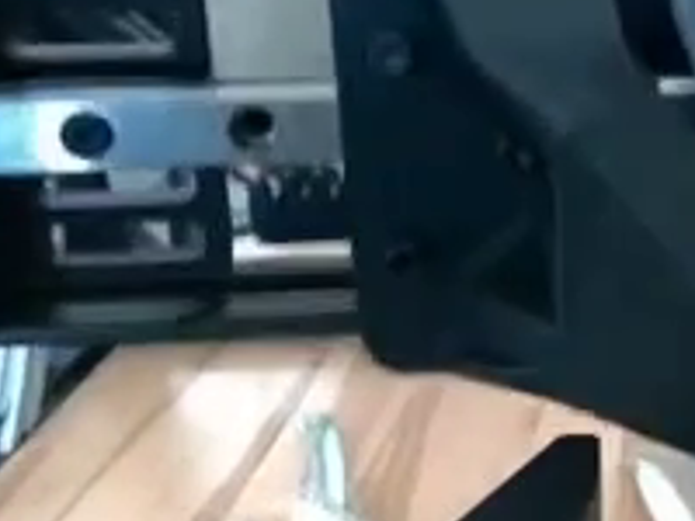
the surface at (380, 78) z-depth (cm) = 13.2
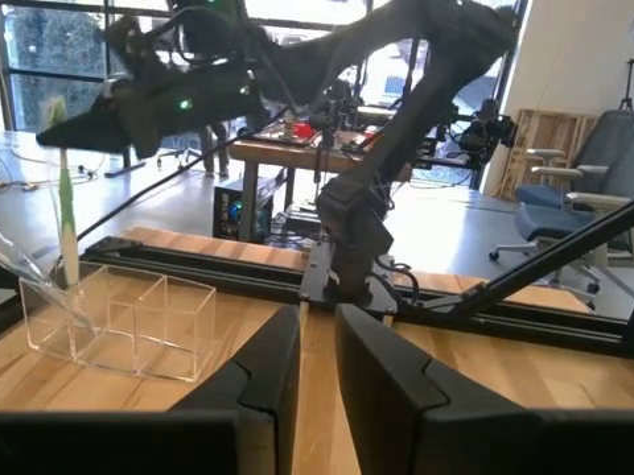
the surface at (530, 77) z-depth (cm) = 393.7
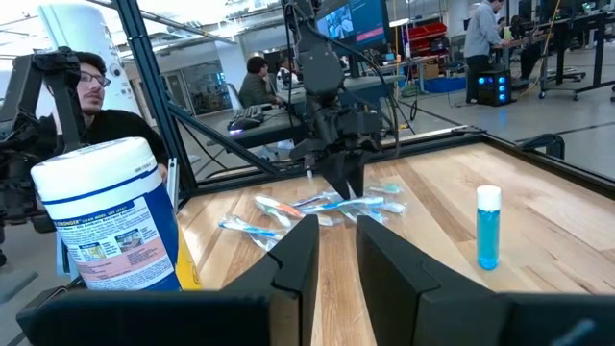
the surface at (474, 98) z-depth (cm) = 466.5
